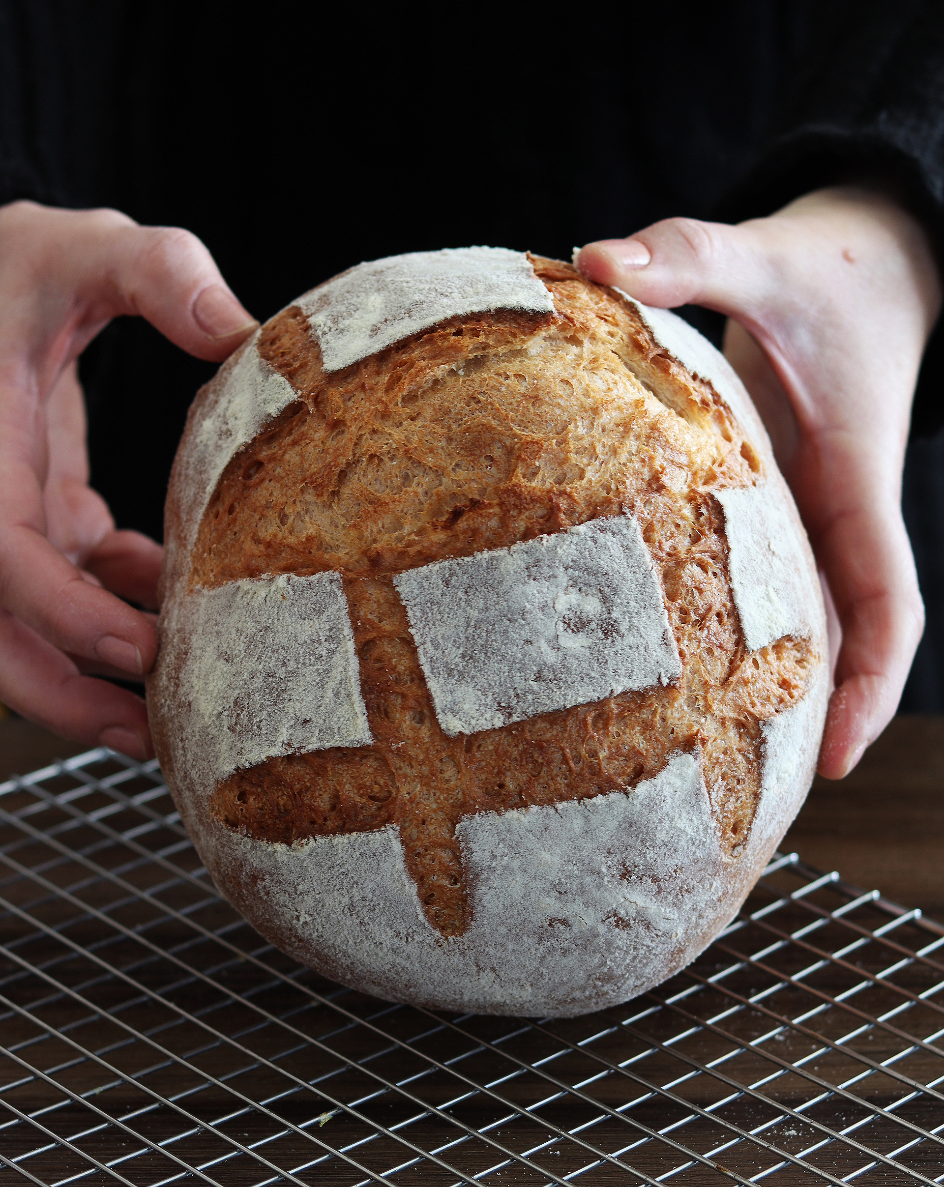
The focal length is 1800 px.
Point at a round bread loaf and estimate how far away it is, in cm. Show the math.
Location: (486, 634)
Opposite edges: (432, 254), (539, 1014)
Apparent size = √((539 − 432)² + (1014 − 254)²) = 767 px
Actual size ≈ 21.0 cm
Depth = focal length × actual size ÷ apparent size = 1800 × 21.0 ÷ 767 = 49.3 cm
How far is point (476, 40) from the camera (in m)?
0.69
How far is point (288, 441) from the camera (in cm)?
50.7
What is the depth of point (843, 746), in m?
0.55
